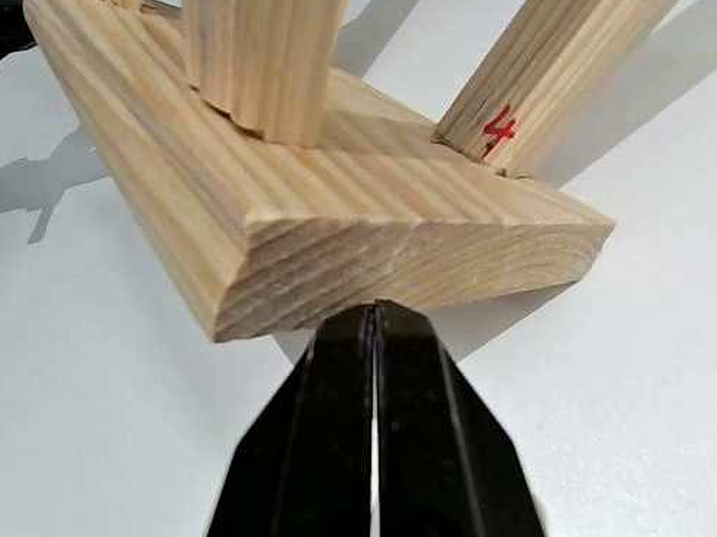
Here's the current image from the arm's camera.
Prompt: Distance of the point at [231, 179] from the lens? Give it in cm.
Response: 8.4 cm

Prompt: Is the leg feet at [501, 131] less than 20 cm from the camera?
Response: yes

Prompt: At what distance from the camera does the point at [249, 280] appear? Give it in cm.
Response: 8.1 cm

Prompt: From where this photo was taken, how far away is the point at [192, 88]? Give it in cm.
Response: 11.9 cm

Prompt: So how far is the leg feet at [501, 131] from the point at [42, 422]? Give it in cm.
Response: 25.5 cm

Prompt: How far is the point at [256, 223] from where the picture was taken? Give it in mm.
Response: 76 mm

